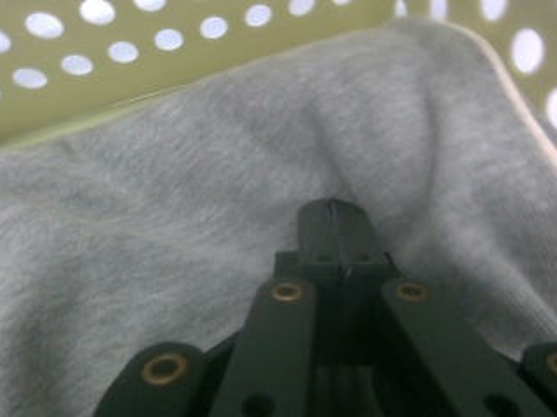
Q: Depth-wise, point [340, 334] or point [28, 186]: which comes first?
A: Point [340, 334].
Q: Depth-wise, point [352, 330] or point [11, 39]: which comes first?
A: Point [352, 330].
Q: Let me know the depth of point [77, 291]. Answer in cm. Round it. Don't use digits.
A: Nine centimetres.
